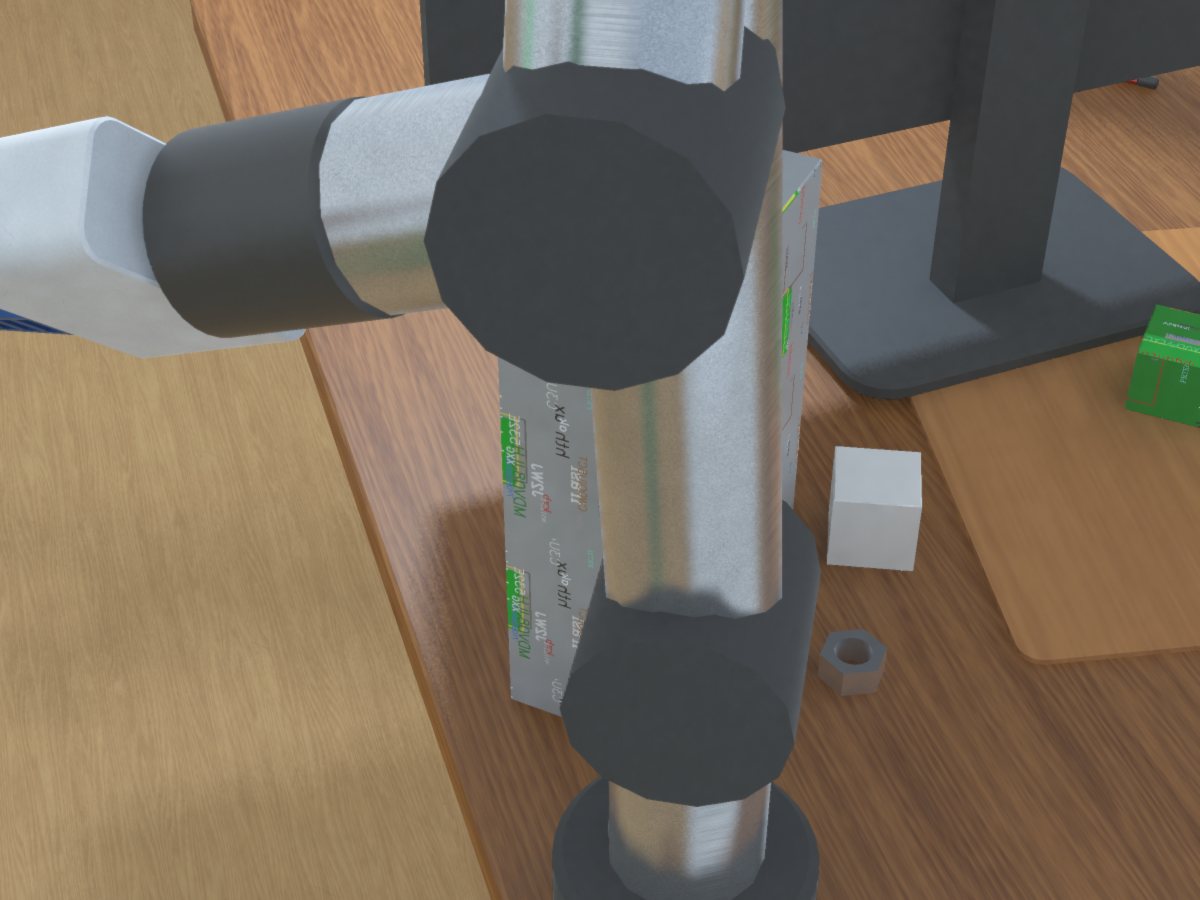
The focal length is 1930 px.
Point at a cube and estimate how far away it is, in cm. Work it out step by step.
Position in the image: (874, 508)
Endpoints: (870, 567), (879, 449)
Size in pixels = √((879 − 870)² + (567 − 449)²) = 118 px
True size ≈ 5.5 cm
Depth = focal length × true size / size in pixels = 1930 × 5.5 / 118 = 90.0 cm
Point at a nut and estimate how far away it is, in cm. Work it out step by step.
Position in the image: (853, 651)
Endpoints: (819, 662), (884, 662)
Size in pixels = 884 − 819 = 65 px
True size ≈ 2.8 cm
Depth = focal length × true size / size in pixels = 1930 × 2.8 / 65 = 83.1 cm
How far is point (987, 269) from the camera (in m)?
1.028
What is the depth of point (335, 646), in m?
2.059
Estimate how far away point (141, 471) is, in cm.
228.7
